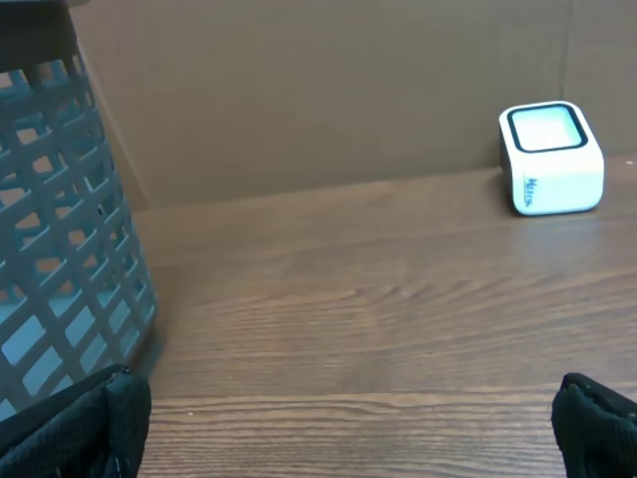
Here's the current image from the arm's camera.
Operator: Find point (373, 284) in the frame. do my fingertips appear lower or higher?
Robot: The fingertips are lower in the frame.
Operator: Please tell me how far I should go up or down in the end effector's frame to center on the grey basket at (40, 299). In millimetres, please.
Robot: The up/down move of the end effector in its own frame that lines it up with the grey basket at (40, 299) is 59 mm down.
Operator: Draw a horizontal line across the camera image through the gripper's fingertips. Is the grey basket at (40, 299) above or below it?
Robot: The grey basket at (40, 299) appears above the gripper's fingertips in the camera image.
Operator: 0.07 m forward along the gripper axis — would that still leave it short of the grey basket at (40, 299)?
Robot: yep
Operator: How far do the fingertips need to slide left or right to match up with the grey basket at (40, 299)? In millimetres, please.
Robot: Roughly 166 mm to the left for the grey basket at (40, 299).
